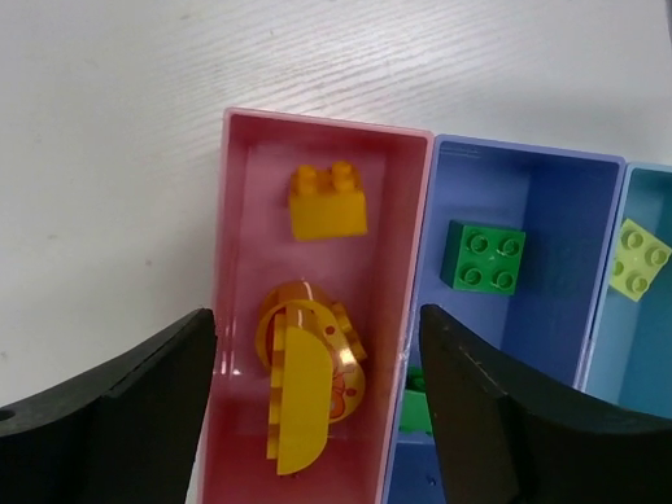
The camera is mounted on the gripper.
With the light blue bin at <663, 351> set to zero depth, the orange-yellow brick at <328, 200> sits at -41 mm.
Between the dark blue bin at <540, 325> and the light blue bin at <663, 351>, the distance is 77 mm.
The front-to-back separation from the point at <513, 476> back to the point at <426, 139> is 109 mm.
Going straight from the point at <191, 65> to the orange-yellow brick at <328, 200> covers 94 mm.
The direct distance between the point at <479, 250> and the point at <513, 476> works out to 178 mm.
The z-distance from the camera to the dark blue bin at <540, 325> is 236 mm.
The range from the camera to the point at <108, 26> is 231 mm.
